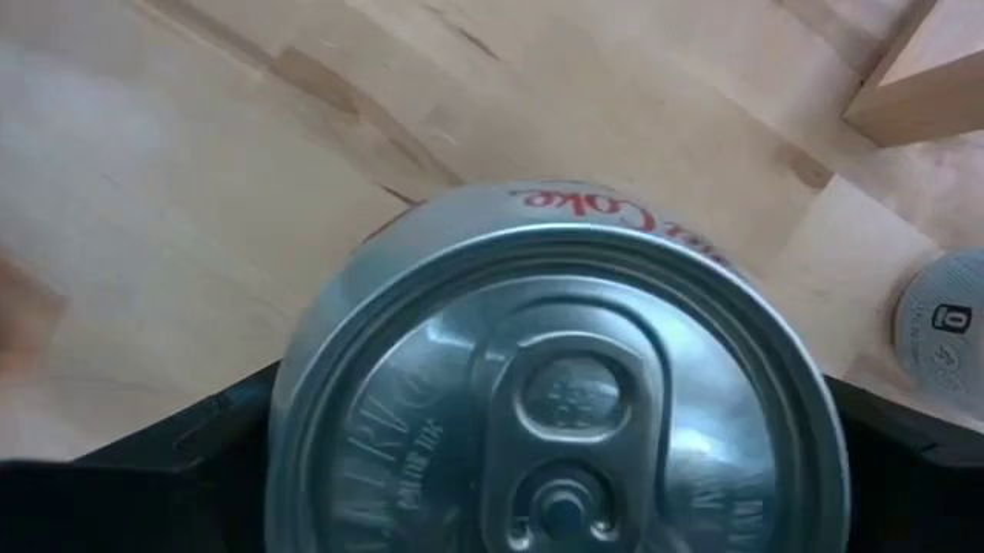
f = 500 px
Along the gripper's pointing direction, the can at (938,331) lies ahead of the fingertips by 40 millimeters.
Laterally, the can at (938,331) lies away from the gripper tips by 127 millimeters right.
